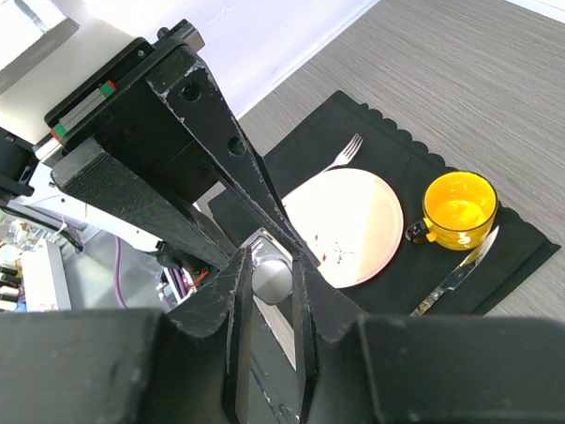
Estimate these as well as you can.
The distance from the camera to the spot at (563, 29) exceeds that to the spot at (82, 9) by 49 cm.
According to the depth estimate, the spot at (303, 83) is 79 cm from the camera.
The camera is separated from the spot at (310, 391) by 6 cm.
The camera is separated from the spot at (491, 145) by 58 cm.
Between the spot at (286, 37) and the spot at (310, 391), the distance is 88 cm.
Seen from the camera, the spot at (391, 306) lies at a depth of 53 cm.
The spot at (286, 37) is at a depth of 83 cm.
